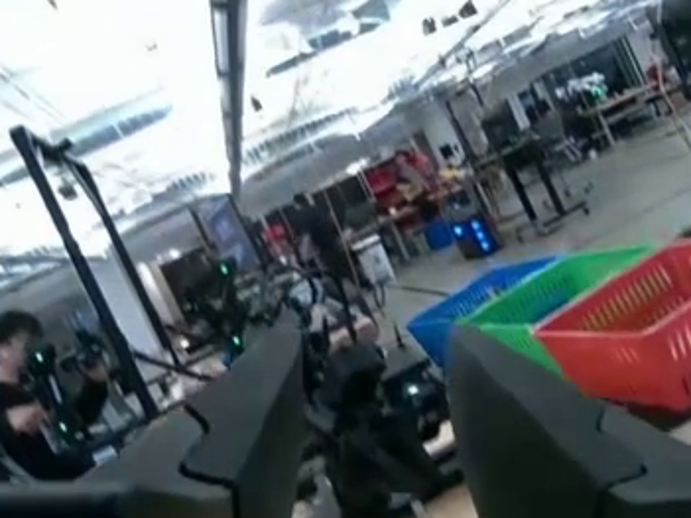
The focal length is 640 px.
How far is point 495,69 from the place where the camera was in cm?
542.1

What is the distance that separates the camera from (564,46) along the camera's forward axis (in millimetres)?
5382

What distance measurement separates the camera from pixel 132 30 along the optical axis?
387.2 centimetres

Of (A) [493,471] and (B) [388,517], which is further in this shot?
(B) [388,517]

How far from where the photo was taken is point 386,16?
205.70 inches

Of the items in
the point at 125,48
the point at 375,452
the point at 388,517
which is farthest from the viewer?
the point at 125,48

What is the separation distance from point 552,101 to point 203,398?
5817 mm

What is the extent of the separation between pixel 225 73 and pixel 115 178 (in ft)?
3.95

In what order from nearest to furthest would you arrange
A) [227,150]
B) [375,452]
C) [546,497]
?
[546,497] < [375,452] < [227,150]

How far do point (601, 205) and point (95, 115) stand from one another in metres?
4.11

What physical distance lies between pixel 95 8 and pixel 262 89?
1876mm

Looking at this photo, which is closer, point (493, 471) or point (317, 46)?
point (493, 471)

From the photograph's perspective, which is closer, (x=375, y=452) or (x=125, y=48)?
(x=375, y=452)

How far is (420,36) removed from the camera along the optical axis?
5.30 m

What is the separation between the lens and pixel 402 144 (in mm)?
5435

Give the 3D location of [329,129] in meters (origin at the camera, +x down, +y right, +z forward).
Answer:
(-1.087, -0.137, 5.330)

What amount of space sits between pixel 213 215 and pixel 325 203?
0.95m

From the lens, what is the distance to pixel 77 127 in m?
4.86

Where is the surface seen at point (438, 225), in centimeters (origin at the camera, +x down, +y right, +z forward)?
(-29.0, 78.4, 551.8)

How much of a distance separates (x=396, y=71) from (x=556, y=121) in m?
1.42

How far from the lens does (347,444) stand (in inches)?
22.54

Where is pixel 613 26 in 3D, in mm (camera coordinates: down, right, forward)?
(-1910, 2193, 5277)

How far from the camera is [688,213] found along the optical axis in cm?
414.1
